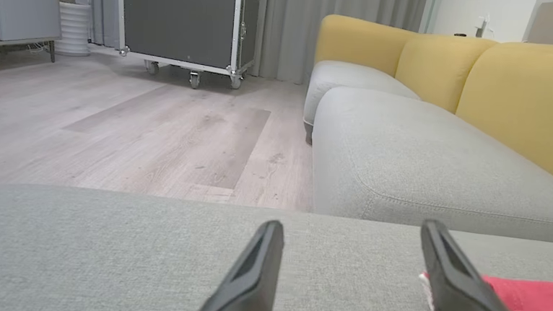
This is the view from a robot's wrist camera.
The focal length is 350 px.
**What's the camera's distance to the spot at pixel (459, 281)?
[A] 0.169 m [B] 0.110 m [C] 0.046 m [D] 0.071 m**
D

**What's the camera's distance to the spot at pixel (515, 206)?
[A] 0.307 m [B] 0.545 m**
B

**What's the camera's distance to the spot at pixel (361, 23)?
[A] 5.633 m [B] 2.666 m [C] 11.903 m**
B

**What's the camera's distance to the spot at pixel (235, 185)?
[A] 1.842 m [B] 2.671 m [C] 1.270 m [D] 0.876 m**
C

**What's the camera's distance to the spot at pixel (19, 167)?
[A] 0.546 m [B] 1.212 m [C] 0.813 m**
B

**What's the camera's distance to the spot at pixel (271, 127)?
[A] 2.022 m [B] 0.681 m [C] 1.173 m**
A

